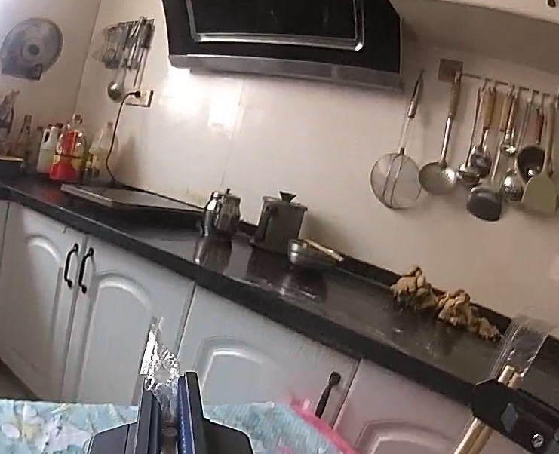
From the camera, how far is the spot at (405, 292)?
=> 1.13 m
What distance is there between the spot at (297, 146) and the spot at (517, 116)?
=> 0.71 m
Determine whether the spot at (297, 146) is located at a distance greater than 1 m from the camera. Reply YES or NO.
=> YES
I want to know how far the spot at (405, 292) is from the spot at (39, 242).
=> 1.06 m
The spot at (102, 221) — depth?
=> 1.13 m
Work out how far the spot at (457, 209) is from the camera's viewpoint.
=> 1.26 m
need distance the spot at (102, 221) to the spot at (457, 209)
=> 0.97 m
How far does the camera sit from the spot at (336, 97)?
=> 1.44 m
